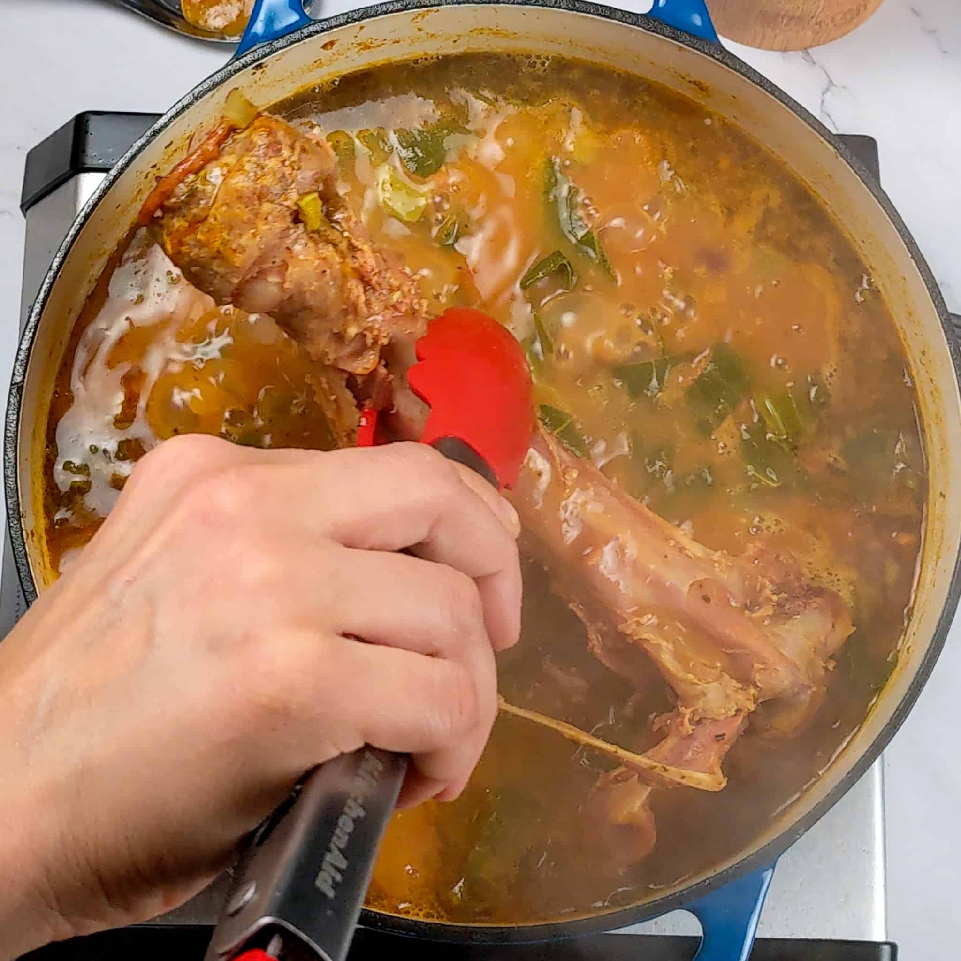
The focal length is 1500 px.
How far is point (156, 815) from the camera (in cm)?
30.6
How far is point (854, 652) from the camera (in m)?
0.420
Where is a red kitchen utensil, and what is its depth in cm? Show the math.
Position in the image: (471, 394)
Opposite edges: (448, 311), (499, 488)
Apparent size = √((499 - 448)² + (488 - 311)²) = 184 px
Actual size ≈ 4.8 cm
Depth = focal length · actual size / apparent size = 1500 · 4.8 / 184 = 39.1 cm
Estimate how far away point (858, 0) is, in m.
0.487
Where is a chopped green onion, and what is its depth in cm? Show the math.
Position in the image: (719, 387)
Opposite edges: (704, 431), (731, 348)
Apparent size = √((731 - 704)² + (431 - 348)²) = 87 px
Actual size ≈ 2.6 cm
Depth = focal length · actual size / apparent size = 1500 · 2.6 / 87 = 44.8 cm
